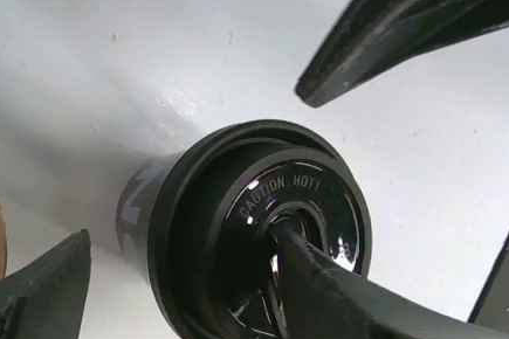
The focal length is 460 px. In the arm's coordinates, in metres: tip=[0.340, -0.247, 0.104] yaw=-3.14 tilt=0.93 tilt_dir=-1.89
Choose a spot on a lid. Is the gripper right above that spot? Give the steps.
Lid: pixel (266, 243)
Where the gripper would land: (182, 242)
Gap right in the image ~ 0.023 m
Gap up in the image ~ 0.000 m
Image right, in the arm's axes = (cos(yaw), sin(yaw)) = (cos(-3.14), sin(-3.14)) = (-1.000, -0.002)
Image up, in the arm's axes = (-sin(yaw), cos(yaw)) = (0.002, -1.000)
Move = gap right * image right + gap up * image up = 0.023 * (-1.000, -0.002) + 0.000 * (0.002, -1.000) = (-0.023, 0.000) m
Target = tip + move = (0.340, -0.247) + (-0.023, 0.000) = (0.317, -0.247) m
Length of the move = sqrt((-0.023)**2 + 0.000**2) = 0.023 m
Lined up (within 0.02 m)? 0.023 >= 0.02, so no
